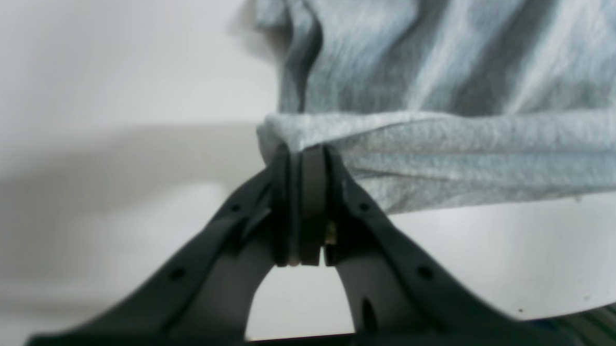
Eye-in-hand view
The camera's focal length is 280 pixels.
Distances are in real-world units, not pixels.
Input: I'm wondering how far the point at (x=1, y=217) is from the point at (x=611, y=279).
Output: 45.3 centimeters.
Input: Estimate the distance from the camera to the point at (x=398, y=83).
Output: 15.3 centimeters.
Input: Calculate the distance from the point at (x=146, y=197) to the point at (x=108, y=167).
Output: 3.4 centimeters.
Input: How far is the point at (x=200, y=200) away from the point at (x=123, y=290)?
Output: 9.4 centimeters.
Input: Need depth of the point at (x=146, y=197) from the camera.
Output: 19.6 centimeters.
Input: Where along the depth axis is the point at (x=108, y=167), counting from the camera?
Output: 19.5 centimeters.
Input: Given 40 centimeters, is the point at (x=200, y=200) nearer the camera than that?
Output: Yes.
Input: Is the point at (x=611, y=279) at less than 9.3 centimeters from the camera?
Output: No.
